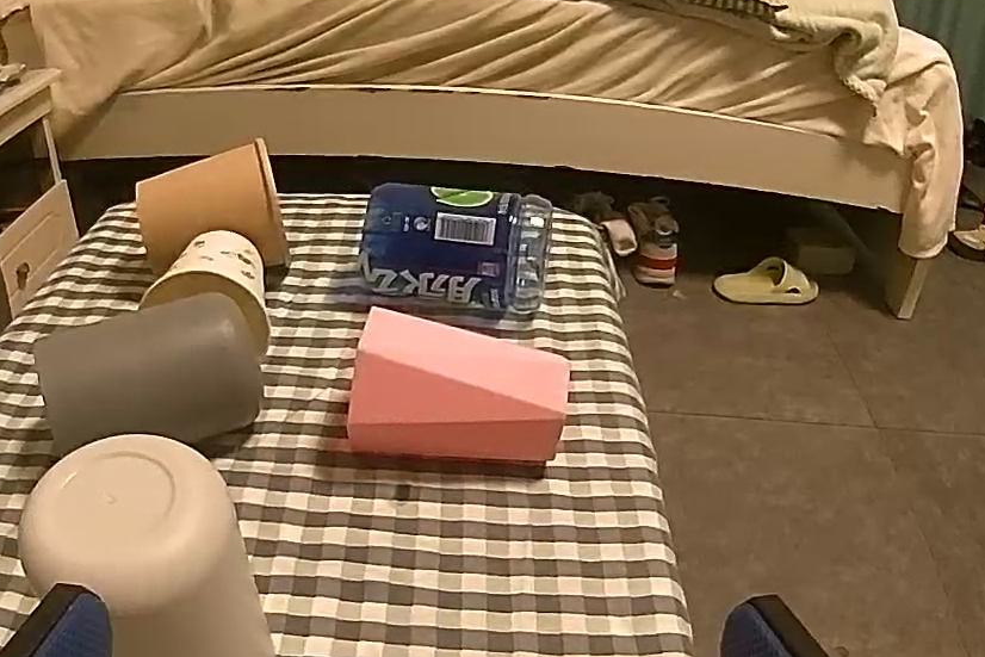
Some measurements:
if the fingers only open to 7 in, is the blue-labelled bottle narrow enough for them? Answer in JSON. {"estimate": true}
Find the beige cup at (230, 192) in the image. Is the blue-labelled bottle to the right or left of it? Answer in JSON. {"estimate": "right"}
